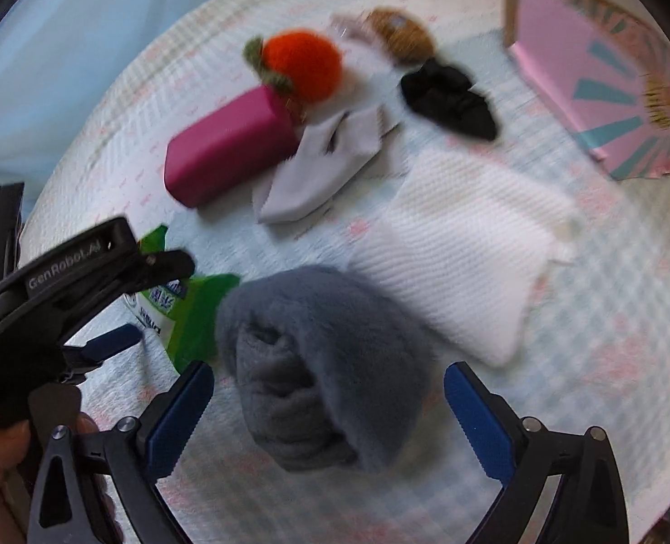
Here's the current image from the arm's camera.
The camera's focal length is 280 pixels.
camera-to-surface at (356, 152) distance (m) = 0.157
the surface at (424, 252) distance to camera (m) = 0.135
the surface at (232, 193) → the surface at (356, 152) length (m) = 0.086
lens-to-surface at (312, 83) distance (m) = 0.169
est. distance the surface at (504, 261) to the surface at (312, 83) (m) = 0.172
greater camera distance (the surface at (564, 247), the surface at (232, 193)) = surface at (232, 193)
the surface at (242, 149) distance from the surface at (564, 247) (m) = 0.196
the surface at (504, 261) z distance from camera (m) = 0.123
